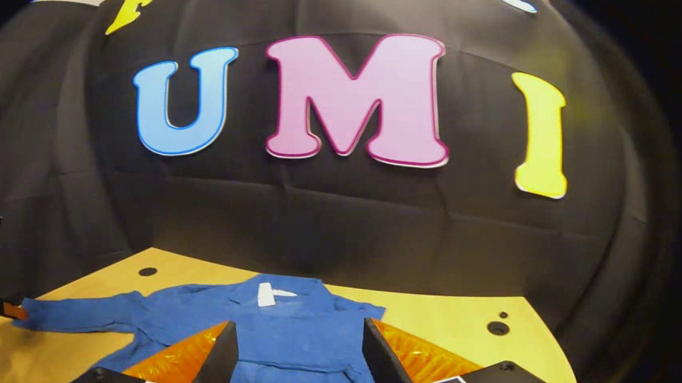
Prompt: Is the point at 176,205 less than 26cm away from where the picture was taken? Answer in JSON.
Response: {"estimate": false}

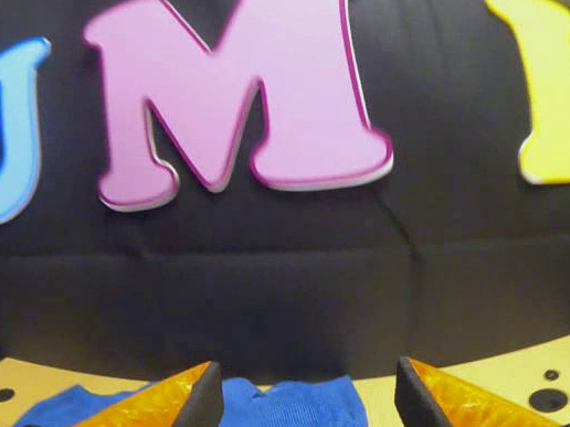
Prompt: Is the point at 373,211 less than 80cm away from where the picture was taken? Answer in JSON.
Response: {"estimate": true}

